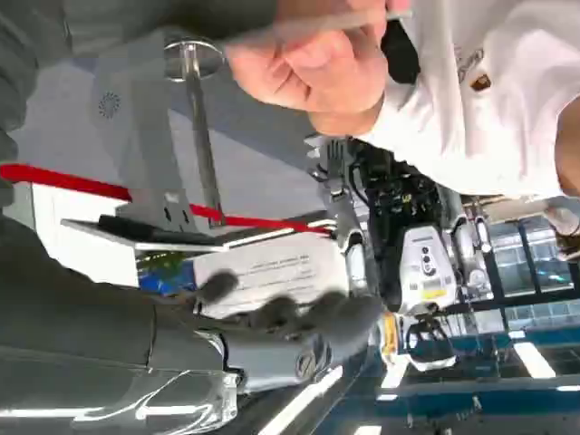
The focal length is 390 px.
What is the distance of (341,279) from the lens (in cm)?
749.8

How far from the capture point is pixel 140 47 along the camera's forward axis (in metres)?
1.34

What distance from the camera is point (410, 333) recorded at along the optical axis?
1815 millimetres

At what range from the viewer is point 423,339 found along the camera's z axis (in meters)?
1.80

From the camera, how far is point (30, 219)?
285.6cm
